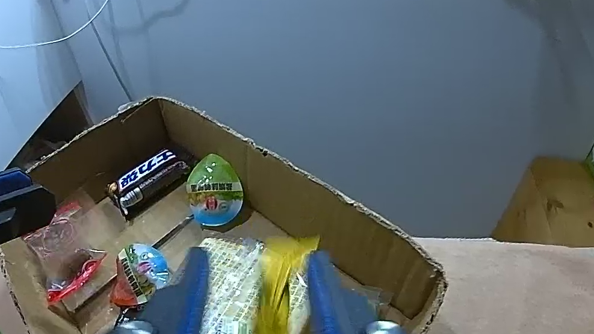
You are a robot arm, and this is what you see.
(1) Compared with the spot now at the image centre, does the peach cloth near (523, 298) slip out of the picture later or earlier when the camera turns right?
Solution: later
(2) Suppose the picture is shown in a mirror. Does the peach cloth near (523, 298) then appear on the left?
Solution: yes
